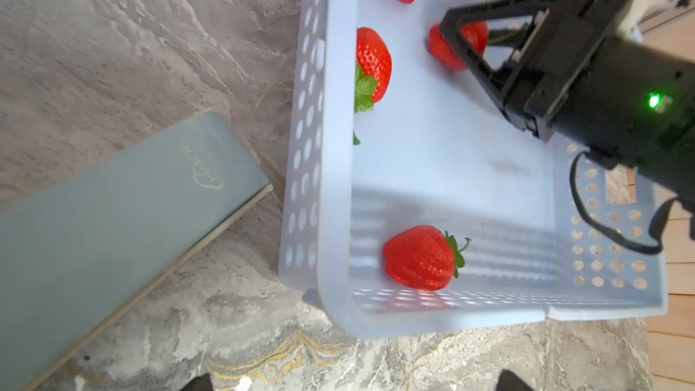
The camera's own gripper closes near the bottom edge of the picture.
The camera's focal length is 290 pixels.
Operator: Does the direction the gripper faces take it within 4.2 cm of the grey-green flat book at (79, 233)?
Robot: no
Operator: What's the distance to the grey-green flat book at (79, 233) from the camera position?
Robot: It's about 7.5 cm away.
